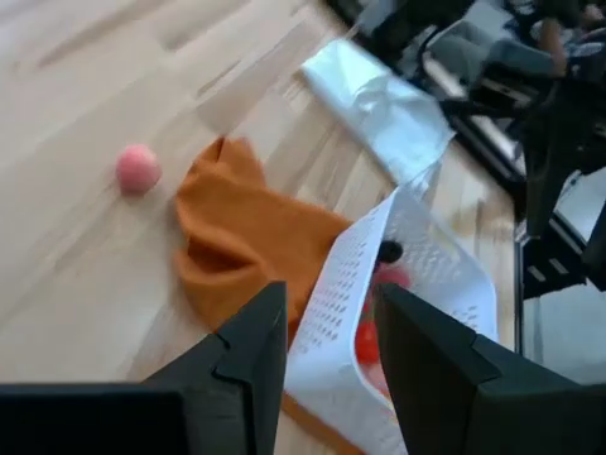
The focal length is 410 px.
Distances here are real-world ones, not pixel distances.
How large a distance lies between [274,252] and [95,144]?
0.533ft

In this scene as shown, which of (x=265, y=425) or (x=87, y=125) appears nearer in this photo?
(x=265, y=425)

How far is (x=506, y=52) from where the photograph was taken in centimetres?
24.4

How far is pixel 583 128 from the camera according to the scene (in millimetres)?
242

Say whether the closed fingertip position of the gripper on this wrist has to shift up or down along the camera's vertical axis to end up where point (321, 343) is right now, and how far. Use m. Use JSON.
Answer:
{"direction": "down", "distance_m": 0.058}

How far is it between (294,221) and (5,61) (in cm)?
25.3

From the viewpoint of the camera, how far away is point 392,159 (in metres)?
0.534

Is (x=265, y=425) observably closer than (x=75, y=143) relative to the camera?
Yes

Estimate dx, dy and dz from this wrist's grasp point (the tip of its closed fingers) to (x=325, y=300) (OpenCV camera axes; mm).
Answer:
(8, 37, 213)

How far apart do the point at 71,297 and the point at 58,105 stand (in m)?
0.149

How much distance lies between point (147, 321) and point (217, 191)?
0.375ft

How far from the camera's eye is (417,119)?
633mm

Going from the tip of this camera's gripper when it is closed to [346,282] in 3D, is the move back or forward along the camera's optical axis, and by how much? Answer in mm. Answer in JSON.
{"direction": "forward", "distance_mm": 199}

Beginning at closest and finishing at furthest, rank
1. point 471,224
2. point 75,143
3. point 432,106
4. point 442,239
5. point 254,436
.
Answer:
point 254,436, point 75,143, point 442,239, point 471,224, point 432,106

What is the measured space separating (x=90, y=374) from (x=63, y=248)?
0.272ft

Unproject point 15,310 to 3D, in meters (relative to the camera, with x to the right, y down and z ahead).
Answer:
(-0.167, 0.048, 0.234)

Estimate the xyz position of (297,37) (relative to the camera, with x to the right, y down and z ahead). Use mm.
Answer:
(-8, -254, 547)

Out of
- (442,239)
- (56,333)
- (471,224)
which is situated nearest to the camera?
(56,333)

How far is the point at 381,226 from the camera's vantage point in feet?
1.053

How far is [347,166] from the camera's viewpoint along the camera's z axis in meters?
0.491

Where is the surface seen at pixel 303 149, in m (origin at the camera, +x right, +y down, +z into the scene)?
(0.001, -0.086, 0.455)

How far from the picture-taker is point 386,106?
57.3 centimetres

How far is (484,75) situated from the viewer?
261 mm

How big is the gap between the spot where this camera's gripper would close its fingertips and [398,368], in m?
0.027

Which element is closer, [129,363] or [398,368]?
[398,368]

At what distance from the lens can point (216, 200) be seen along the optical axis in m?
0.331

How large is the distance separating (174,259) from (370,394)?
0.167 m
